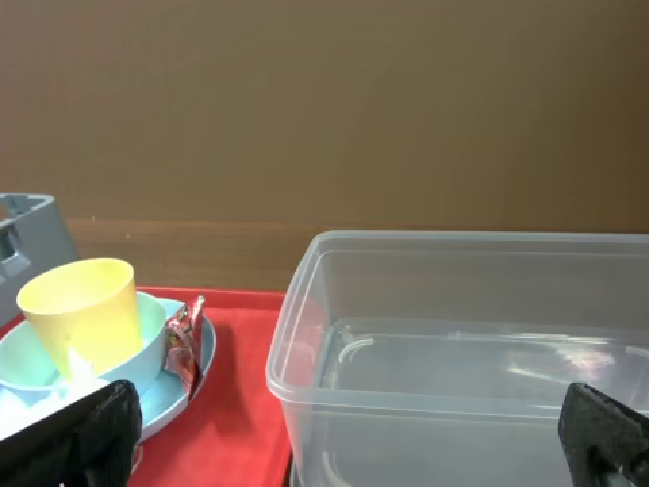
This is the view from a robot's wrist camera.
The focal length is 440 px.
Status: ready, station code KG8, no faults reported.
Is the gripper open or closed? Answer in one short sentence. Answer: The gripper is open.
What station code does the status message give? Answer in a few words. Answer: Station code KG8
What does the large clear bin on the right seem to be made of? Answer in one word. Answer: Plastic
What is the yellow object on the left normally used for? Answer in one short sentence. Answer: It is normally used for drinking.
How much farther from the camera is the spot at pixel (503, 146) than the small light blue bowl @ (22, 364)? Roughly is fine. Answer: 0.20m, approximately.
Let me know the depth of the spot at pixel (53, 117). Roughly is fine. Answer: 0.61m.
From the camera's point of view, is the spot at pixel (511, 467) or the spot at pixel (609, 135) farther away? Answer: My answer is the spot at pixel (609, 135).
